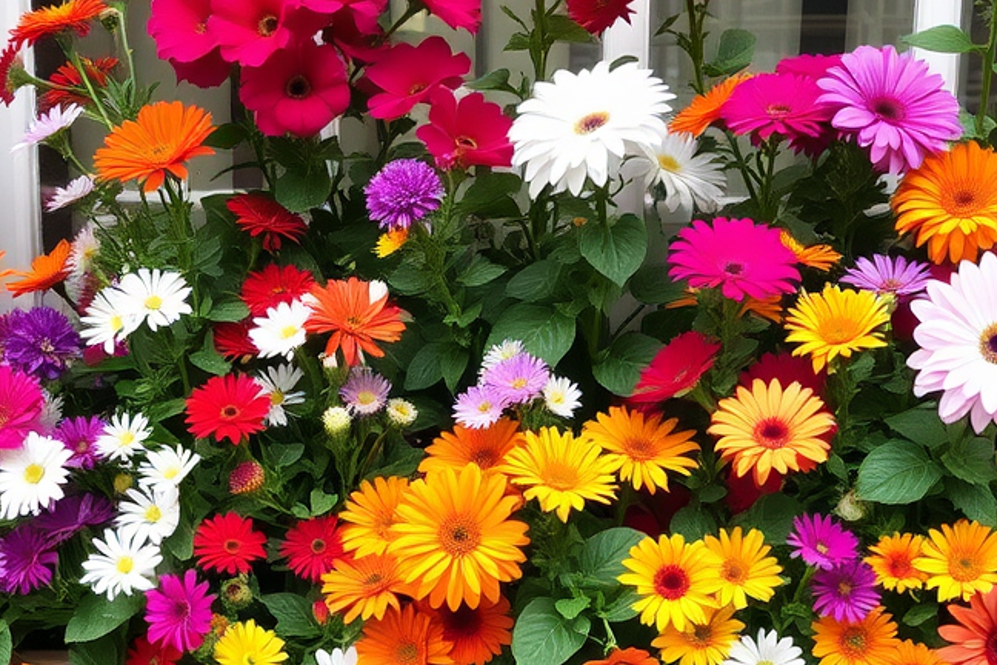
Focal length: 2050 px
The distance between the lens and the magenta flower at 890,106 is 0.98m.
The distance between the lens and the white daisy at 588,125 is 0.97m.
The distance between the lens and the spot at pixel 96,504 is 1.01m.
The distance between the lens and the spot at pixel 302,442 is 1.02m.
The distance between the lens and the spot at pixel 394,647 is 0.97m.
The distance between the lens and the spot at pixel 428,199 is 0.99m.
